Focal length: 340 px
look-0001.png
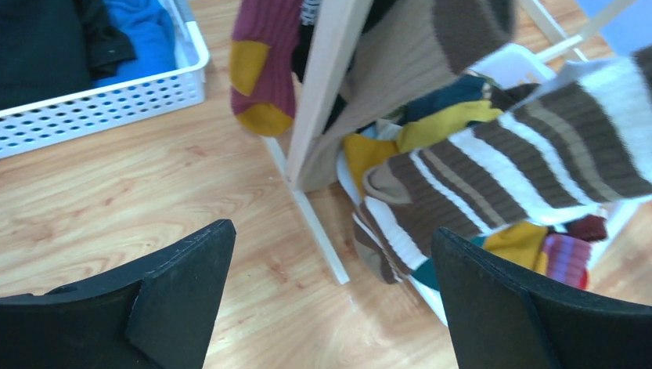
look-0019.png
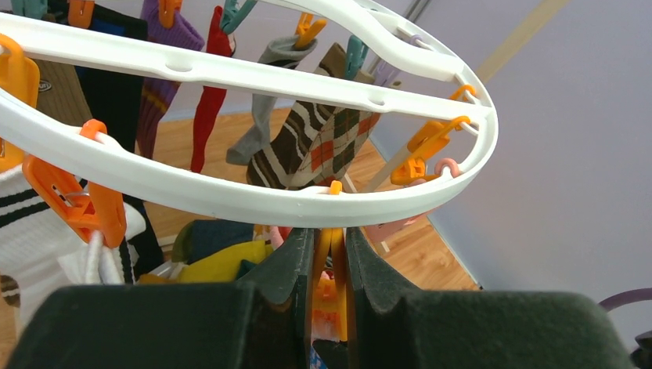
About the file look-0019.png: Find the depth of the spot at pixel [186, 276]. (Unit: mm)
397 mm.
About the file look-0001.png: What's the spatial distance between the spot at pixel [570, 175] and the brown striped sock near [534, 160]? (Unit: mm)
17 mm.
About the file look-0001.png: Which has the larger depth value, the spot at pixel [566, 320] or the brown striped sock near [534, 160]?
The brown striped sock near [534, 160].
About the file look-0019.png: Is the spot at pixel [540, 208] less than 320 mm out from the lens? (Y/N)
N.
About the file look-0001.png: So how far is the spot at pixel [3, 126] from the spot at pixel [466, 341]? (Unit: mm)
443 mm.
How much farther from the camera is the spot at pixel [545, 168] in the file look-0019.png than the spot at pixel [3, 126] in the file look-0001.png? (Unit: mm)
371 mm.
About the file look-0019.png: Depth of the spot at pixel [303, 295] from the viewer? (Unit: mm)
79 mm.
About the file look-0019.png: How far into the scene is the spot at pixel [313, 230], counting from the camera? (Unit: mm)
126 mm.
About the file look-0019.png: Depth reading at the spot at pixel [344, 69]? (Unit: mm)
297 mm.
